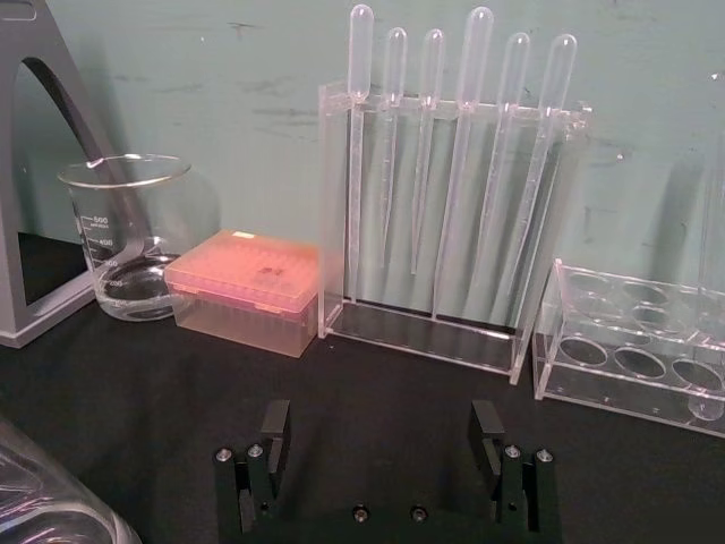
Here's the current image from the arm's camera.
more distant: the point at (718, 375) or the point at (30, 256) = point at (30, 256)
less depth (the point at (220, 464) vs the point at (709, 281)) = point at (220, 464)
the point at (467, 112) depth (from camera) (inches) = 11.0
the point at (324, 410) z distance from camera (inches) = 11.4
measured depth of the point at (393, 143) (inches) = 13.2
